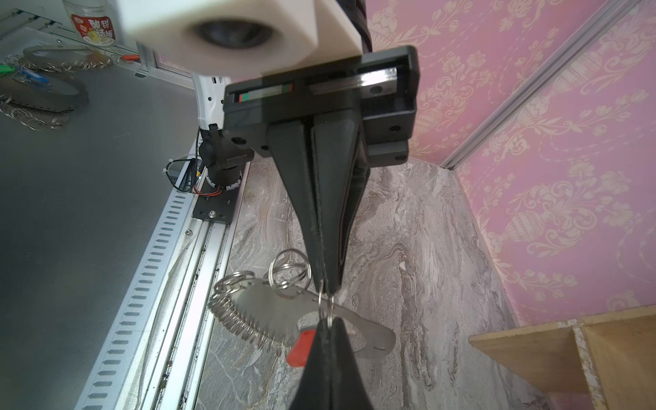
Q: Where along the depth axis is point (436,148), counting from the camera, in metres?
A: 0.871 m
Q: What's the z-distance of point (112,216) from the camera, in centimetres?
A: 39.3 cm
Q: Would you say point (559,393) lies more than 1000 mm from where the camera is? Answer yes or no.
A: no
